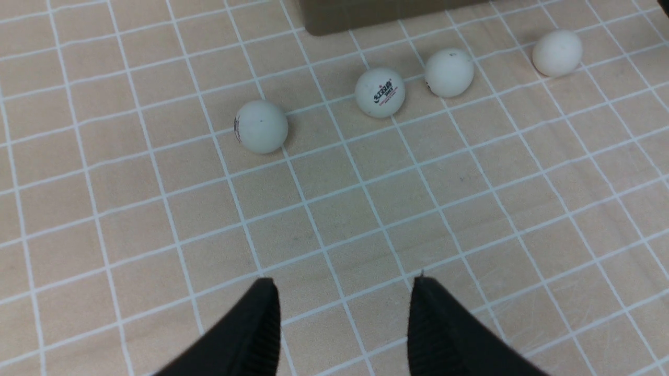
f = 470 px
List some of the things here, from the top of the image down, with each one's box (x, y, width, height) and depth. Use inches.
1. white ping pong ball: [532, 30, 51, 47], 15.5 in
2. white ping pong ball: [425, 48, 50, 50], 14.7 in
3. white ping pong ball: [354, 67, 52, 52], 14.2 in
4. white ping pong ball: [234, 100, 55, 54], 13.4 in

